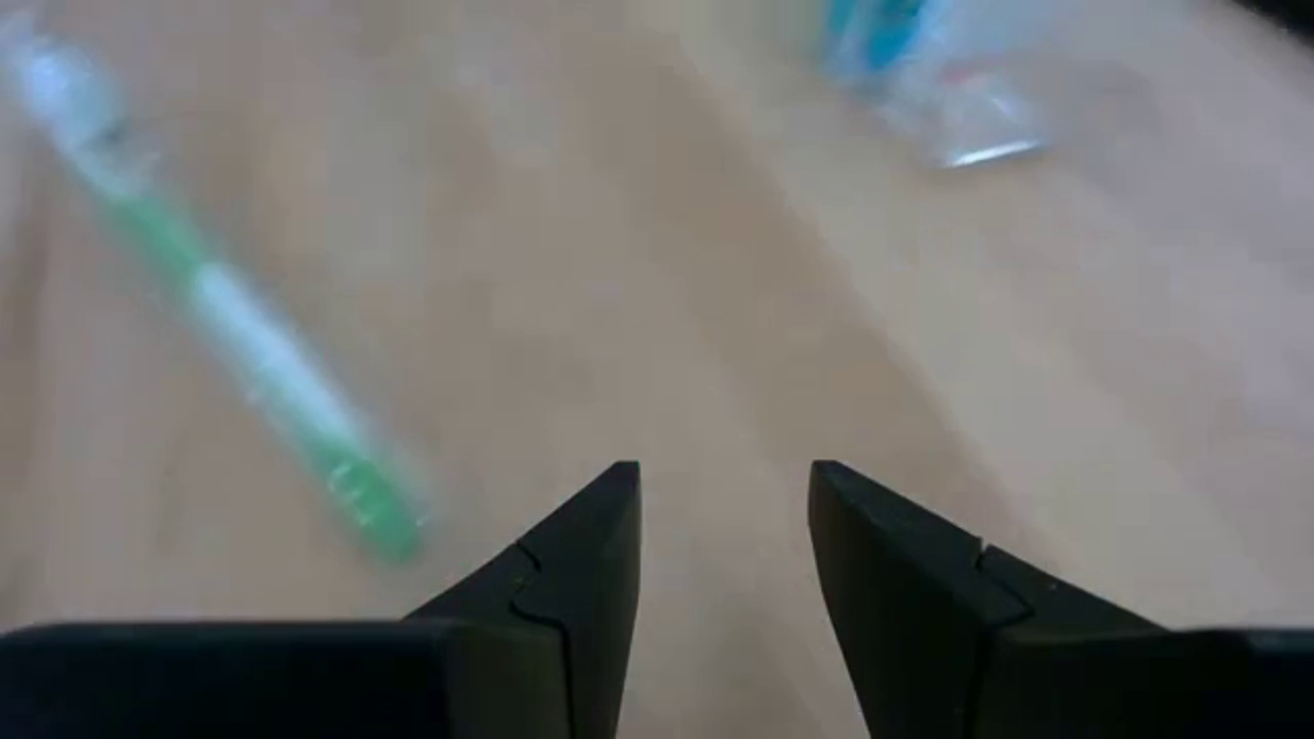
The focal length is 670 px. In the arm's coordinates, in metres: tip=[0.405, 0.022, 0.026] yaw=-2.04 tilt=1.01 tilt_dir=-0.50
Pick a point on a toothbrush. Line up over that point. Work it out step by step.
Toothbrush: pixel (70, 99)
Spot straight below the gripper: (701, 563)
Offset right in the image ≈ -0.183 m
Offset up in the image ≈ 0.128 m
Image right, in the arm's axes = (cos(yaw), sin(yaw)) = (cos(-2.04), sin(-2.04)) = (-0.452, -0.892)
Image up, in the arm's axes = (-sin(yaw), cos(yaw)) = (0.892, -0.452)
Move = offset right · image right + offset up · image up = -0.183 · (-0.452, -0.892) + 0.128 · (0.892, -0.452) = (0.197, 0.105) m
Target = tip + move = (0.405, 0.022) + (0.197, 0.105) = (0.602, 0.127) m
Length of the move = √(0.197² + 0.105²) = 0.223 m
Already lined up (within 0.02 m)? 0.223 ≥ 0.02, so no
